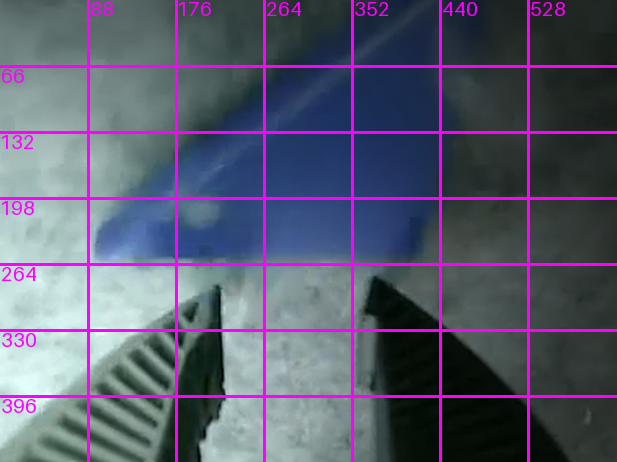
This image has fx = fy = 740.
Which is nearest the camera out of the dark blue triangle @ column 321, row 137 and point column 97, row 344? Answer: The dark blue triangle @ column 321, row 137
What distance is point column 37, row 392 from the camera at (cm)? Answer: 14.0 cm
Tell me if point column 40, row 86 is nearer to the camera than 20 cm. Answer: Yes
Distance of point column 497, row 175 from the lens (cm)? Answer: 11.9 cm
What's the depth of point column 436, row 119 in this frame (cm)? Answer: 11.0 cm
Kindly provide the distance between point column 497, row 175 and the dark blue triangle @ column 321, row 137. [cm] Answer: 3.0 cm
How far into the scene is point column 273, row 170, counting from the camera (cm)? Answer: 11.3 cm
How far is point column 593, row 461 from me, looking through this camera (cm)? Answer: 17.9 cm
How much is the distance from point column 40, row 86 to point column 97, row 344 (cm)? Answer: 5.2 cm
